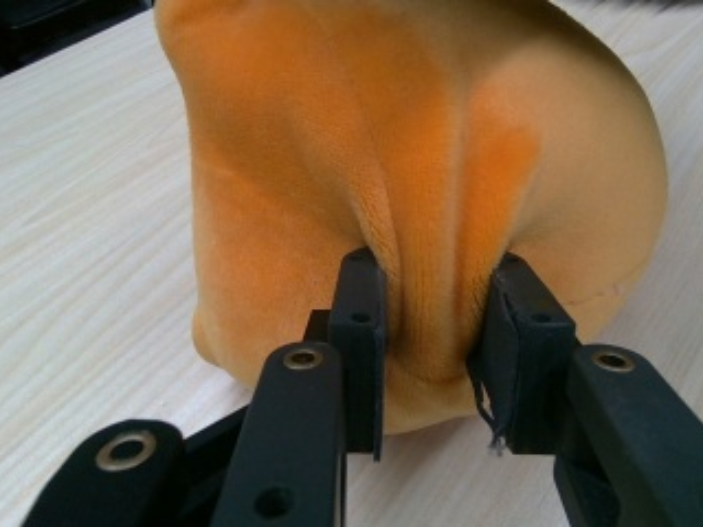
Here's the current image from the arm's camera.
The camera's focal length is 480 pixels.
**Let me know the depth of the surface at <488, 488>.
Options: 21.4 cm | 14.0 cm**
14.0 cm

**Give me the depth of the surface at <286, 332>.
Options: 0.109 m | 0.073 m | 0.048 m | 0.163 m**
0.109 m

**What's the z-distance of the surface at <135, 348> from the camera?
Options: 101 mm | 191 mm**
191 mm

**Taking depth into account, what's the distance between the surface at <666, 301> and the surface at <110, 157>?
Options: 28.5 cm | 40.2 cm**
28.5 cm

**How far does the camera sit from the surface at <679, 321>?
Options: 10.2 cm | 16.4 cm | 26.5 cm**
16.4 cm

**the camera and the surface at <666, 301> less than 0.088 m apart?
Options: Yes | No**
No

